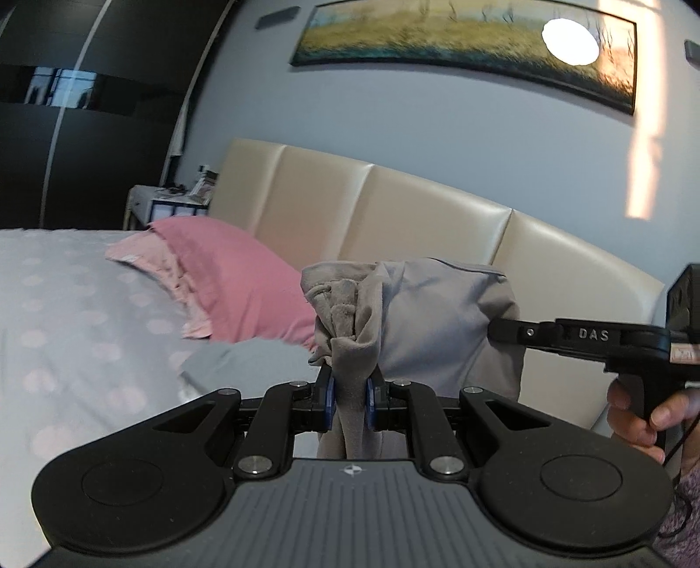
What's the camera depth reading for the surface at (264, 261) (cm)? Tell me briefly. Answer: It's roughly 93.4 cm from the lens.
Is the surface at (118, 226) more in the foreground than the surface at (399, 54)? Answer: nope
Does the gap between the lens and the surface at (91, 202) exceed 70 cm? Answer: yep
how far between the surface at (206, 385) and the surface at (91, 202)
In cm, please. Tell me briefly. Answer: Around 204.4 cm.
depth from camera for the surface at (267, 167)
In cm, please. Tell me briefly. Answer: The surface at (267, 167) sits about 130.5 cm away.
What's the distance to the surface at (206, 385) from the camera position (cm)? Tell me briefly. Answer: About 41.1 cm.
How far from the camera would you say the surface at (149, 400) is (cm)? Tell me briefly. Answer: About 49.9 cm.
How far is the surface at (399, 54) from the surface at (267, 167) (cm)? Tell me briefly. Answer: Roughly 72.6 cm.
